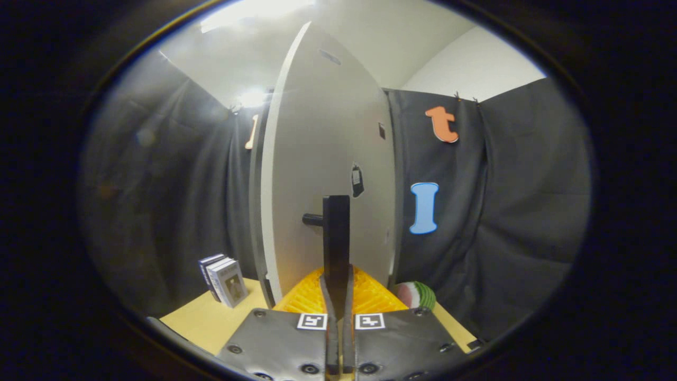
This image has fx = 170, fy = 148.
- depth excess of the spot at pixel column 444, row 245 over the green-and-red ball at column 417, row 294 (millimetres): 323
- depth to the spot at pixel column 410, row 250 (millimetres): 925
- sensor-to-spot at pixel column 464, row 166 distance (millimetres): 815
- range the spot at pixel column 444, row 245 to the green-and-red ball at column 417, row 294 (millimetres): 455
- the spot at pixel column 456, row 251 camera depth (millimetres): 846
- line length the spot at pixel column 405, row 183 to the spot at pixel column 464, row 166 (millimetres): 385
